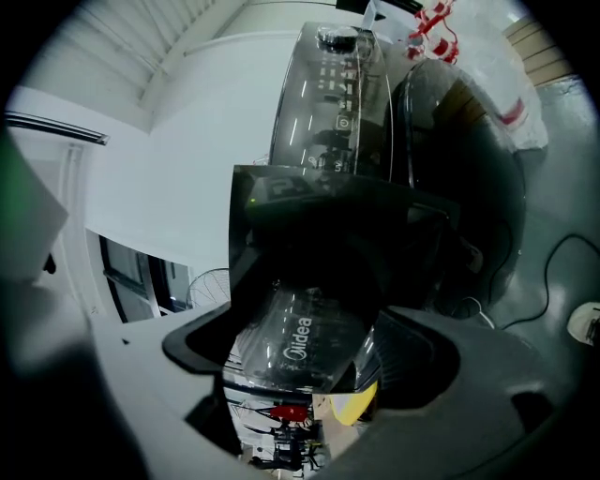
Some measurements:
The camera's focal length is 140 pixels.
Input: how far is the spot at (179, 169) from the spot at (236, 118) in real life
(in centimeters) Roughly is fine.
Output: I'd say 47 cm.
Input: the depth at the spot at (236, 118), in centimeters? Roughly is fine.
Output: Approximately 60 cm.
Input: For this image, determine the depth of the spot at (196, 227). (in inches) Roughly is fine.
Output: 29 in, roughly.
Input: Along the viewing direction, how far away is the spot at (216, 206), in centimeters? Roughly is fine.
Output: The depth is 69 cm.
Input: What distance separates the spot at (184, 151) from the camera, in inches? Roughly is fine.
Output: The depth is 26 in.
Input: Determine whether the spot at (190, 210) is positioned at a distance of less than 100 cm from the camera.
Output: yes
